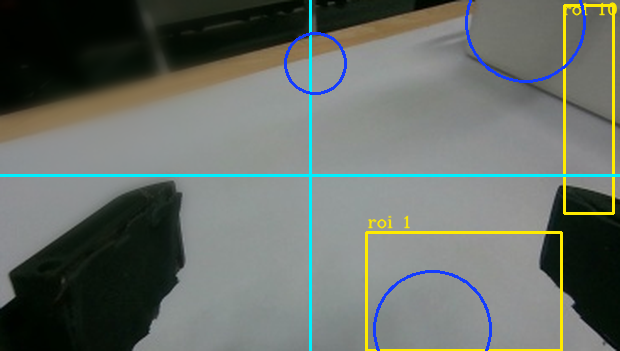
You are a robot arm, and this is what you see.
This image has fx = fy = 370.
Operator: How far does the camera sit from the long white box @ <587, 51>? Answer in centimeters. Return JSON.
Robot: {"value_cm": 32.6}
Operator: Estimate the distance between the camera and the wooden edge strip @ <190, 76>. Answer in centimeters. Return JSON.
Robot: {"value_cm": 47.4}
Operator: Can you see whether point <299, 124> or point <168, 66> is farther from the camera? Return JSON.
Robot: {"value": "point <168, 66>"}
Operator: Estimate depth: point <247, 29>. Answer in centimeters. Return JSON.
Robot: {"value_cm": 218.1}
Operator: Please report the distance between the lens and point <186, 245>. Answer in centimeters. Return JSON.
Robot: {"value_cm": 24.9}
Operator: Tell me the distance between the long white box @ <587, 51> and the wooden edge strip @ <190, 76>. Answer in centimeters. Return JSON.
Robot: {"value_cm": 43.2}
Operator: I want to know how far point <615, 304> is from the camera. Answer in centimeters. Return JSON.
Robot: {"value_cm": 6.9}
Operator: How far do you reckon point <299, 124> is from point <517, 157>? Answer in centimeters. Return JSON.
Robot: {"value_cm": 19.5}
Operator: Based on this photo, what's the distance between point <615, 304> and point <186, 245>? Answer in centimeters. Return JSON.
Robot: {"value_cm": 23.1}
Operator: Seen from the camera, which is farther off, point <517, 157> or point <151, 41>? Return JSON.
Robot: {"value": "point <151, 41>"}
